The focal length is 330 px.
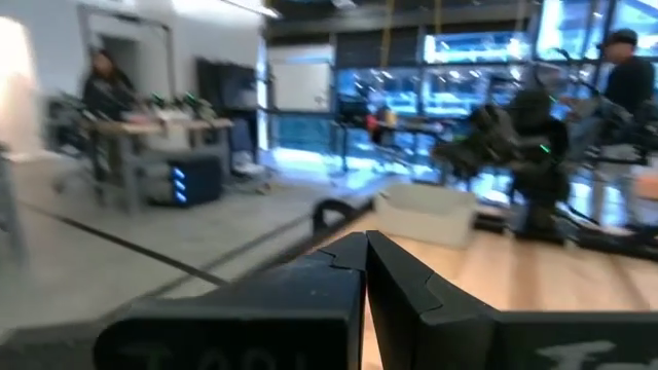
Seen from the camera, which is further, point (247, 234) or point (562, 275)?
point (247, 234)

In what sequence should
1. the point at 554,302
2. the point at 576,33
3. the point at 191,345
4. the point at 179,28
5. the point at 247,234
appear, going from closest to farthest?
the point at 191,345 < the point at 554,302 < the point at 247,234 < the point at 576,33 < the point at 179,28

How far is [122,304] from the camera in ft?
5.877

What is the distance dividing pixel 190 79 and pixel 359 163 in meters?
2.427

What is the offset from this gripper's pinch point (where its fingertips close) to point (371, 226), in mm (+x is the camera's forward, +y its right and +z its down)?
(606, 74, 62)

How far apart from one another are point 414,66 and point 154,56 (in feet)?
10.234

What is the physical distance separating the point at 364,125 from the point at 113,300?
338.8cm

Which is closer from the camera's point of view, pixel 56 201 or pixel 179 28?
pixel 56 201

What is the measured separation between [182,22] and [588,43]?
14.402ft

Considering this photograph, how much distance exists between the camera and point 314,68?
4.655 metres

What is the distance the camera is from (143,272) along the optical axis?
211.9 centimetres

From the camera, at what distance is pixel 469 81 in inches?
147.96

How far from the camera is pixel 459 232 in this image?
2.027 feet

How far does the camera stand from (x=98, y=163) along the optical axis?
3.302 meters

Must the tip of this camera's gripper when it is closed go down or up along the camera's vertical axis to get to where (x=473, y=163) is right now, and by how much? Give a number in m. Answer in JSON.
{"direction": "up", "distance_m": 0.063}

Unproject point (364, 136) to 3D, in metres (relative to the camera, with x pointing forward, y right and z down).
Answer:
(4.431, 0.425, -0.699)

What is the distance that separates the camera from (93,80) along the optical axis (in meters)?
3.189

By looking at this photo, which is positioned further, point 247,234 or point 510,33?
point 510,33

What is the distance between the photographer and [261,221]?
9.945 ft

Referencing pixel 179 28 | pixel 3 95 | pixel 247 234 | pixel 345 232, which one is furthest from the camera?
pixel 179 28

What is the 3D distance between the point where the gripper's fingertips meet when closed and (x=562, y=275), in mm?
563

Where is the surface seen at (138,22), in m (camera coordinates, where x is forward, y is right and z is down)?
(3.764, -2.217, -1.905)

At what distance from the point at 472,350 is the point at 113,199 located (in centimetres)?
419.9

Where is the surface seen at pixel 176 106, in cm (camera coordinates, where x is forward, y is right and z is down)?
(353.3, -166.4, -88.0)

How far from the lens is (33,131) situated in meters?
3.582

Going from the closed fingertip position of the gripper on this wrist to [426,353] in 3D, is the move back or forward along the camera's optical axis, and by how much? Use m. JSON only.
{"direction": "back", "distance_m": 0.055}

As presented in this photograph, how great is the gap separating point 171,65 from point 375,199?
4274 millimetres
